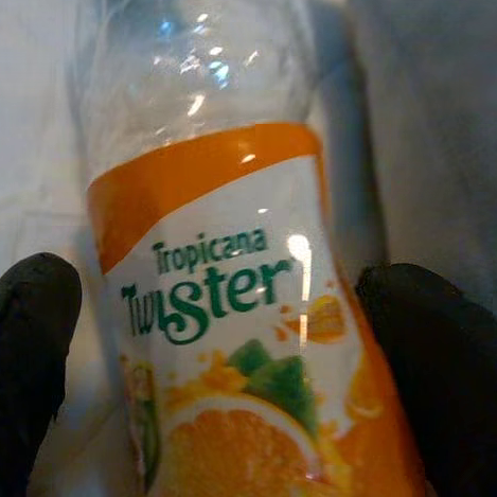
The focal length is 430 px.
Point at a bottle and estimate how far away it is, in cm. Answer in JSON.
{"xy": [262, 393], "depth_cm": 6.8}
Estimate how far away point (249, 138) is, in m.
0.08
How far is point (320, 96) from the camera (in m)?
0.14
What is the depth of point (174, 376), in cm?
7.2
